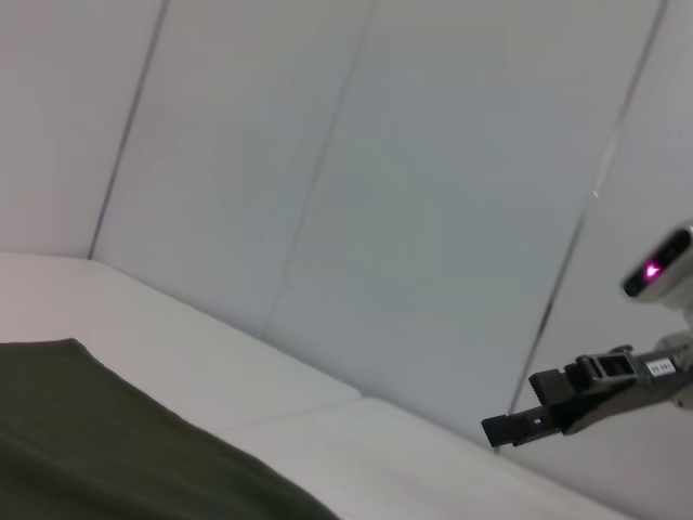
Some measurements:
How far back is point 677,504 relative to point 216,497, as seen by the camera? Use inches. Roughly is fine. About 10 in
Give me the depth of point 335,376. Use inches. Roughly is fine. About 38 in
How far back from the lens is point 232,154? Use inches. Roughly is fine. About 43 in
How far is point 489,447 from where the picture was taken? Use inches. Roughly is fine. About 33 in
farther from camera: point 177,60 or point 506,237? Point 177,60
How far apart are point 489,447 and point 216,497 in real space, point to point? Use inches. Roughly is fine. About 18 in
